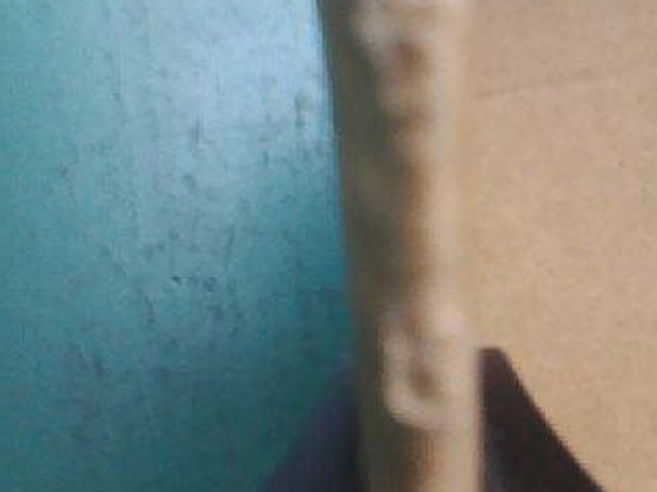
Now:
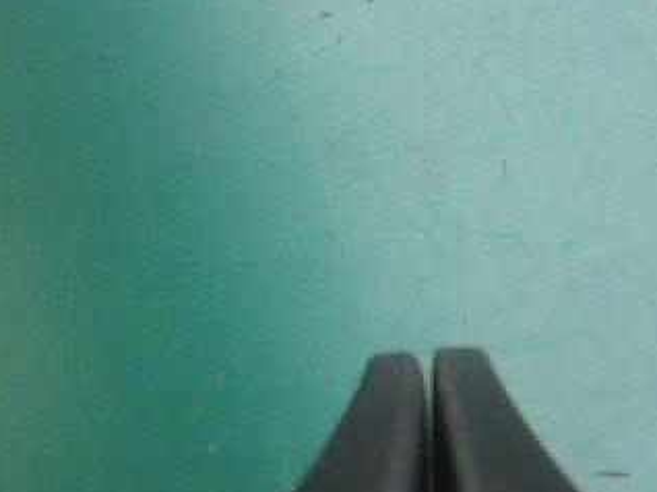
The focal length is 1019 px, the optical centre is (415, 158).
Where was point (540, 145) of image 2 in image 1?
out of view
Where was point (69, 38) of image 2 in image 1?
out of view
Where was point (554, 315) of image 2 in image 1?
out of view
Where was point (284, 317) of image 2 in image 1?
out of view
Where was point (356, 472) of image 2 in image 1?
on the gripper
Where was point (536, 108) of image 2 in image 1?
out of view
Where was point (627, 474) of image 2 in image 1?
out of view
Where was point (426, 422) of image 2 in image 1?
on the gripper
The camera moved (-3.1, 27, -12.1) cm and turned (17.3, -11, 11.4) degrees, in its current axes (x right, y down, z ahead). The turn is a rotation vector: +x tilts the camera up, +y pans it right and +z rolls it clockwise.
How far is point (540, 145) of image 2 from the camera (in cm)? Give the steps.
Same point in image 1: out of view, so can't triangulate
Depth ≈ 32.1 cm
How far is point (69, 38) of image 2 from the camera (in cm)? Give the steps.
Same point in image 1: out of view, so can't triangulate
Depth ≈ 35.5 cm
